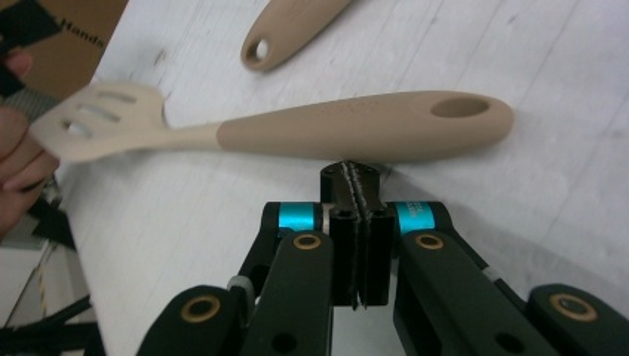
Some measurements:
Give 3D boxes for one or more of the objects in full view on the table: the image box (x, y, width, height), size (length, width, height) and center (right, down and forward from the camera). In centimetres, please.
beige utensil handle: [217, 92, 296, 71]; [11.3, 1.9, 1.5]; [0.5, -1.5, 11.6] cm
beige slotted spatula: [31, 83, 482, 80]; [29.0, 6.4, 4.7]; [-7.4, -2.4, 16.2] cm

